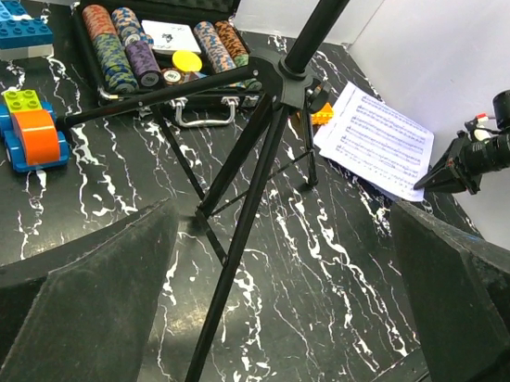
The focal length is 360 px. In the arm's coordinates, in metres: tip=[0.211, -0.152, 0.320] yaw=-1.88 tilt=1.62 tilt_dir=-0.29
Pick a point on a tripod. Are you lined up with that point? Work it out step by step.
Tripod: at (291, 87)
Going straight down, the gripper lands at: (134, 373)
Gap right in the image ≈ 0.028 m
Gap up in the image ≈ 0.158 m
Image right, in the arm's axes = (cos(yaw), sin(yaw)) = (cos(-1.88), sin(-1.88)) = (-0.304, -0.953)
Image up, in the arm's axes = (-sin(yaw), cos(yaw)) = (0.953, -0.304)
Move = gap right × image right + gap up × image up = 0.028 × (-0.304, -0.953) + 0.158 × (0.953, -0.304) = (0.142, -0.075) m
Target = tip + move = (0.211, -0.152) + (0.142, -0.075) = (0.353, -0.227) m
Length of the move = √(0.142² + (-0.075)²) = 0.161 m
Lined up (within 0.02 m)? 0.161 ≥ 0.02, so no
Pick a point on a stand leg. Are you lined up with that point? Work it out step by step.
Stand leg: at (273, 140)
Going straight down, the gripper lands at: (134, 373)
Gap right in the image ≈ 0.032 m
Gap up in the image ≈ 0.135 m
Image right, in the arm's axes = (cos(yaw), sin(yaw)) = (cos(-1.88), sin(-1.88)) = (-0.304, -0.953)
Image up, in the arm's axes = (-sin(yaw), cos(yaw)) = (0.953, -0.304)
Move = gap right × image right + gap up × image up = 0.032 × (-0.304, -0.953) + 0.135 × (0.953, -0.304) = (0.119, -0.072) m
Target = tip + move = (0.211, -0.152) + (0.119, -0.072) = (0.330, -0.224) m
Length of the move = √(0.119² + (-0.072)²) = 0.139 m
Lined up (within 0.02 m)? 0.139 ≥ 0.02, so no
